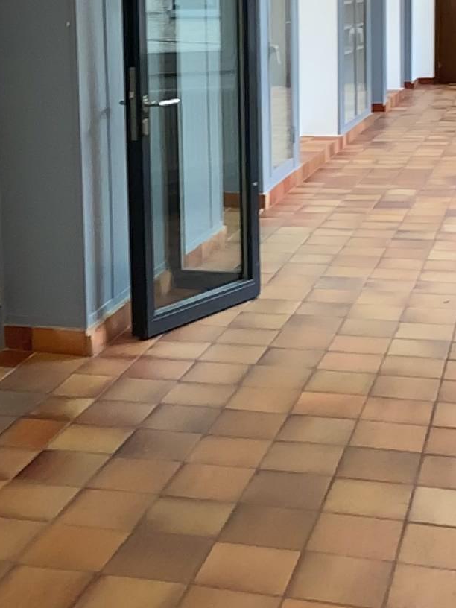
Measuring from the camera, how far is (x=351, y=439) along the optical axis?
13.5ft

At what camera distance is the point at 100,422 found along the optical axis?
428 cm

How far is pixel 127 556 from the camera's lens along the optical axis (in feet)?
10.9

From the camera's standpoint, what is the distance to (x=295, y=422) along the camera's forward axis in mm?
4260

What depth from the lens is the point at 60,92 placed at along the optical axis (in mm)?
4862
